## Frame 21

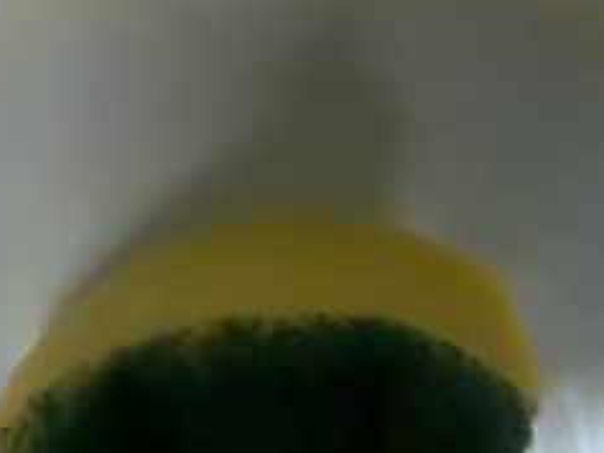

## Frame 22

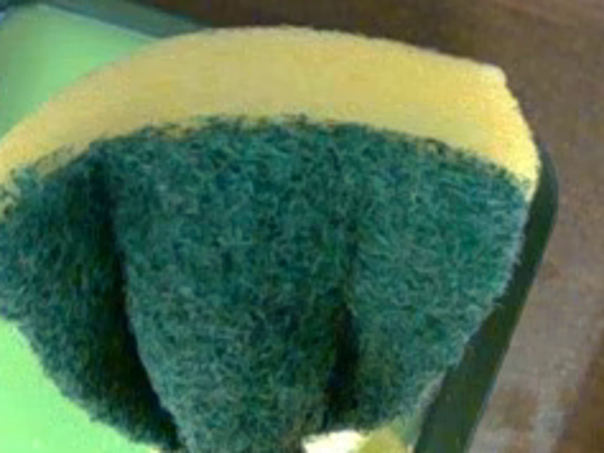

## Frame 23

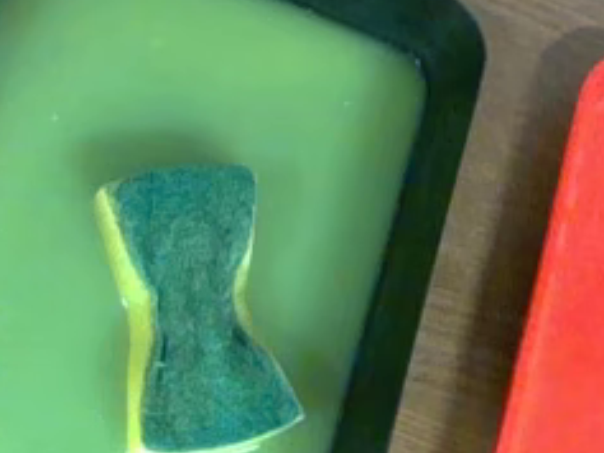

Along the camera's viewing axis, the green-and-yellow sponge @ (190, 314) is 11 inches out.
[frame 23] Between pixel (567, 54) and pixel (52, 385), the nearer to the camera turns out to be pixel (52, 385).
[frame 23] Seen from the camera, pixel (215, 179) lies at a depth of 11 inches.
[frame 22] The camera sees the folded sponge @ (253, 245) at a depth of 3 inches.
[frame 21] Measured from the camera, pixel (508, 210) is 4 inches away.
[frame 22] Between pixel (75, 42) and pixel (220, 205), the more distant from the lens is pixel (75, 42).
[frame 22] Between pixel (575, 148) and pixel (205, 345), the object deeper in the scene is pixel (575, 148).
